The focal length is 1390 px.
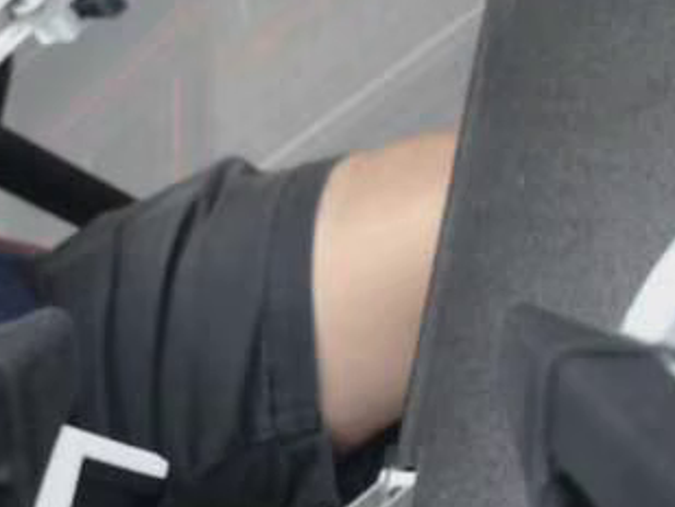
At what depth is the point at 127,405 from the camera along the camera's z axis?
0.84 meters

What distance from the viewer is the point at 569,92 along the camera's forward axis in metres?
0.52

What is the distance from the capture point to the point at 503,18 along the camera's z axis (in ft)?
1.86

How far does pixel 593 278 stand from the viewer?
0.48 metres

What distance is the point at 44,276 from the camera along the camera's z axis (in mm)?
923

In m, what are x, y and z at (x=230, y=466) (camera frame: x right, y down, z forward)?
(-0.062, 0.124, 0.803)

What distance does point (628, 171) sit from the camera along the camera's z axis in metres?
0.49

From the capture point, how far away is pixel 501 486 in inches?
18.78

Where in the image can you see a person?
[182, 348]

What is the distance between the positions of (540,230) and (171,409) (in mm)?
378

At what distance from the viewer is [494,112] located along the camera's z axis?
1.809ft

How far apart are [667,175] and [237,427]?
15.43 inches

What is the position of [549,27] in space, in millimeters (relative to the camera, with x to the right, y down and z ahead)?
(80, -86, 544)

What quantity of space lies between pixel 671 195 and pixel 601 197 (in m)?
0.03
